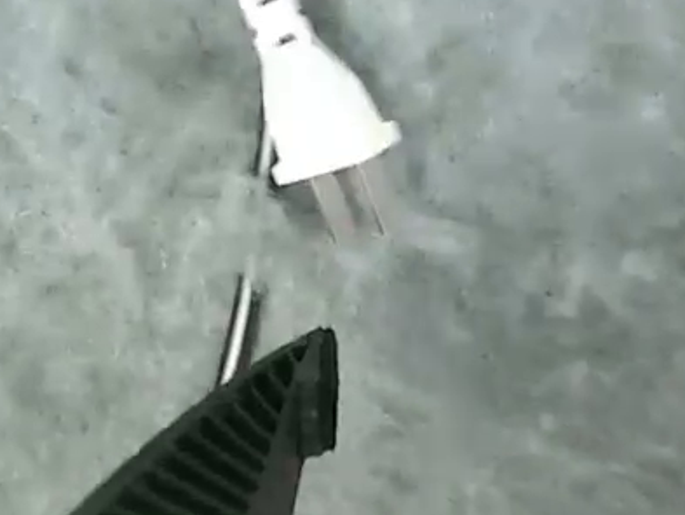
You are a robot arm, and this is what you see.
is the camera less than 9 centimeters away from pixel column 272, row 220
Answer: no
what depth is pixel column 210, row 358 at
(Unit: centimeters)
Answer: I'd estimate 15.9 centimeters.
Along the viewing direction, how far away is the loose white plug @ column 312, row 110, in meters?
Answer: About 0.138 meters.
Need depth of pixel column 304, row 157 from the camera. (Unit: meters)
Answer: Roughly 0.140 meters.
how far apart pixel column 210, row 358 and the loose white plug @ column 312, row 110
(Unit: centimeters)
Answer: Straight line: 5.4 centimeters.
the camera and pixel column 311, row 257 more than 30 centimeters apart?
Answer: no
